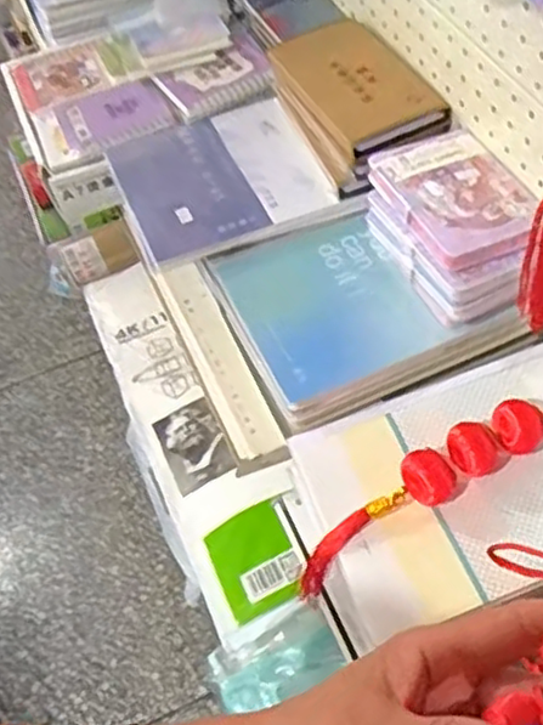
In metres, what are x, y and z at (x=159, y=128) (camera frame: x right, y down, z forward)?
(-0.116, -0.246, 0.852)

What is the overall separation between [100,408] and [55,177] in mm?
895

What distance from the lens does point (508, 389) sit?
630 mm

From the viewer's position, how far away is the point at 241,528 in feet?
2.739

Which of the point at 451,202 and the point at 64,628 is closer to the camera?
the point at 451,202

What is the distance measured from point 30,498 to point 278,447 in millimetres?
1026

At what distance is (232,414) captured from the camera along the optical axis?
28.18 inches

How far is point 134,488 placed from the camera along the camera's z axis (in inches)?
61.45

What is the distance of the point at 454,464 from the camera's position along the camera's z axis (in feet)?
1.876

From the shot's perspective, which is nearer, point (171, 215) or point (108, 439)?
point (171, 215)

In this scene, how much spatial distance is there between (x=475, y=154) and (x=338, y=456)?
28.7cm

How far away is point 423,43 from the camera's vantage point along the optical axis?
722mm

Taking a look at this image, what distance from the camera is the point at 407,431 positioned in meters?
0.632

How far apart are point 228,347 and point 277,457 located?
116 mm

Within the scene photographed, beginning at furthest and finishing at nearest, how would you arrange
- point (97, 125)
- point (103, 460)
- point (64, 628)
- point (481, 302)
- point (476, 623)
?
1. point (103, 460)
2. point (64, 628)
3. point (97, 125)
4. point (481, 302)
5. point (476, 623)

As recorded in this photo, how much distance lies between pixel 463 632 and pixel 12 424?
1.533m

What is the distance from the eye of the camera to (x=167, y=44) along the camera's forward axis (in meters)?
0.871

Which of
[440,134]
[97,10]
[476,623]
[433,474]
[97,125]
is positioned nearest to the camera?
[476,623]

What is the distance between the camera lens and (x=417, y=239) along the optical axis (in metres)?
0.638

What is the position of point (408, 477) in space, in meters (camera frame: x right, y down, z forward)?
(0.101, 0.085, 0.563)

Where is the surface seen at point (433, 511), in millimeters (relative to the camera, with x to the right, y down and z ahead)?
(123, 114, 577)

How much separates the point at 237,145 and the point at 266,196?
7.7 centimetres

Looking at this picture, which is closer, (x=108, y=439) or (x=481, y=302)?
(x=481, y=302)
